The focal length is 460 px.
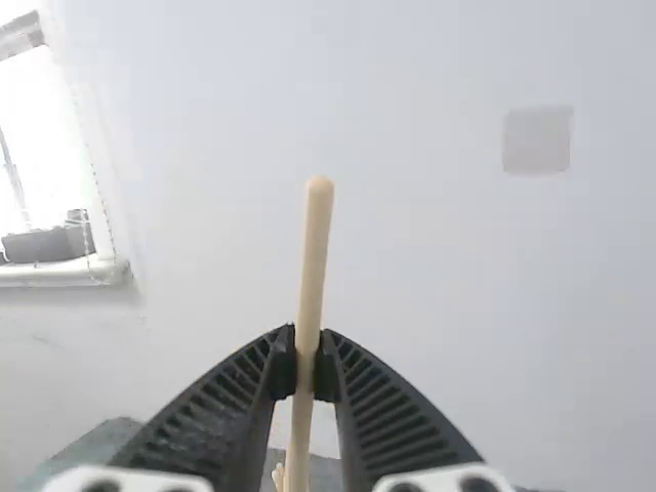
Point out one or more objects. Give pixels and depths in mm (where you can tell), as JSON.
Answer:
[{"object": "white wall", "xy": [461, 256], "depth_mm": 484}, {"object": "window", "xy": [51, 205]}]

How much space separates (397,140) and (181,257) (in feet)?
1.111

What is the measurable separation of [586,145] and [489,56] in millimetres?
118

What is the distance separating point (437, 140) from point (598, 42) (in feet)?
0.507

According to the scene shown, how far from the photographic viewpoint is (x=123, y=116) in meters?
0.598

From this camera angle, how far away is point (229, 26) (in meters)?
0.508

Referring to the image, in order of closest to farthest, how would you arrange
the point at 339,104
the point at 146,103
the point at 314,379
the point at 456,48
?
1. the point at 314,379
2. the point at 456,48
3. the point at 339,104
4. the point at 146,103

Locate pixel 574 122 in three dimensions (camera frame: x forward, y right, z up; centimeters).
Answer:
(41.2, 21.0, 11.0)

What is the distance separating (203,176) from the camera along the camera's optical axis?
57.8cm

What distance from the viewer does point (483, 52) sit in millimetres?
425

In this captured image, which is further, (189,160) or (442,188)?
(189,160)

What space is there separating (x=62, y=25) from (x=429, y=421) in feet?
2.297

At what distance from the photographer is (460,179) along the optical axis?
0.463 meters

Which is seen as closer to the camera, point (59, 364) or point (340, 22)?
point (340, 22)

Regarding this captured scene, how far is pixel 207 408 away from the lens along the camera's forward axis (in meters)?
0.093

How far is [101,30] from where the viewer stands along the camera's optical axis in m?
0.570

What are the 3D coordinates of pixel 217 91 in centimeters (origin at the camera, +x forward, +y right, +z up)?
(53.6, -13.9, 17.9)

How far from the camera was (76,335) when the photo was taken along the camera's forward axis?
775 millimetres
